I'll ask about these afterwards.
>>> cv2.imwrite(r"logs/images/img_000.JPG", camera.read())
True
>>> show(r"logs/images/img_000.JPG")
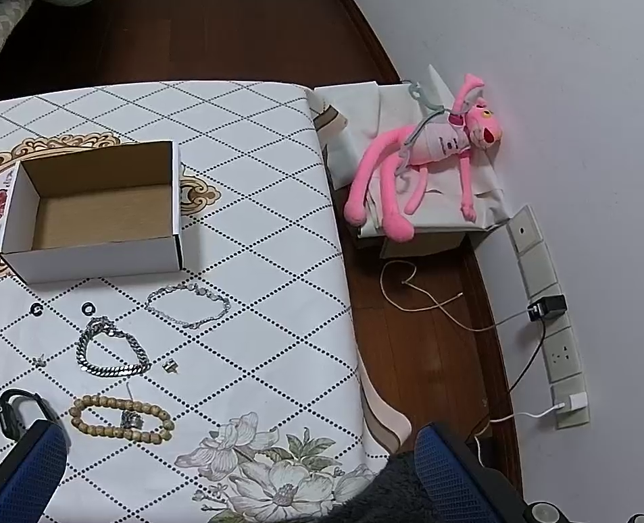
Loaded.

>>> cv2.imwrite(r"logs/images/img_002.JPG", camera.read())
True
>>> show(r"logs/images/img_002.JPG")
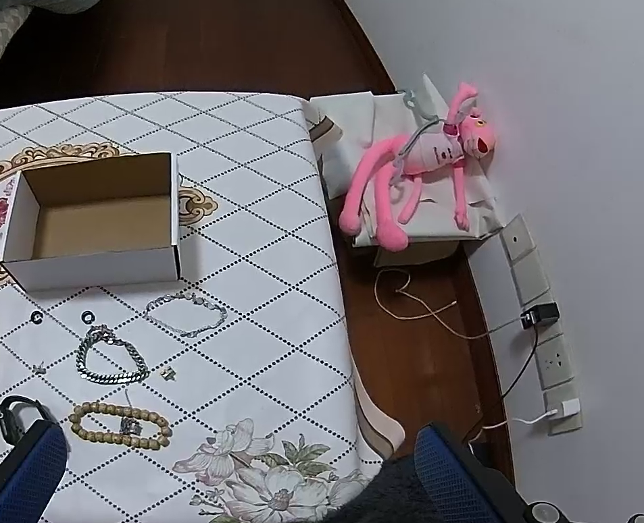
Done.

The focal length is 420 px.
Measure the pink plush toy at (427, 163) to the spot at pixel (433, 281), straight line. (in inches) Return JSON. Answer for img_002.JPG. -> {"result_in": 11.9}
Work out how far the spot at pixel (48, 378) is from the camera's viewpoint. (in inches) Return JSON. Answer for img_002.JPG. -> {"result_in": 13.1}
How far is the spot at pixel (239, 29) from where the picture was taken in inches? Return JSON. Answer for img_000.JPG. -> {"result_in": 54.4}
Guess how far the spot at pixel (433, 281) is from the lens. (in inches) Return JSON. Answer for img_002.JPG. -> {"result_in": 40.9}
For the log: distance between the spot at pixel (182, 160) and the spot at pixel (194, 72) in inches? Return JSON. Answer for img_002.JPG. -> {"result_in": 37.0}
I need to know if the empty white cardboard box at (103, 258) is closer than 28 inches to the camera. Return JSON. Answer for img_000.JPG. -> {"result": true}
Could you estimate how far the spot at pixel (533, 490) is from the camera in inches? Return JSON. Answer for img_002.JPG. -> {"result_in": 27.9}
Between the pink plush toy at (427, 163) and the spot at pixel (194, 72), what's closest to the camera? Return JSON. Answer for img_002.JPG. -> {"result": "pink plush toy at (427, 163)"}
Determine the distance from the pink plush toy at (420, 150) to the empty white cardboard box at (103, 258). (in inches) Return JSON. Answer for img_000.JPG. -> {"result_in": 28.4}
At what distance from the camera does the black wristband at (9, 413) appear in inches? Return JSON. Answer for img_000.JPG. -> {"result_in": 11.4}
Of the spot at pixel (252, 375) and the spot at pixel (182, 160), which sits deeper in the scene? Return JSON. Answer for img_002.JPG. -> {"result": "spot at pixel (182, 160)"}
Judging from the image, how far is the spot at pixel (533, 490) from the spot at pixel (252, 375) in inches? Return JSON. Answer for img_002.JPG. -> {"result_in": 28.4}
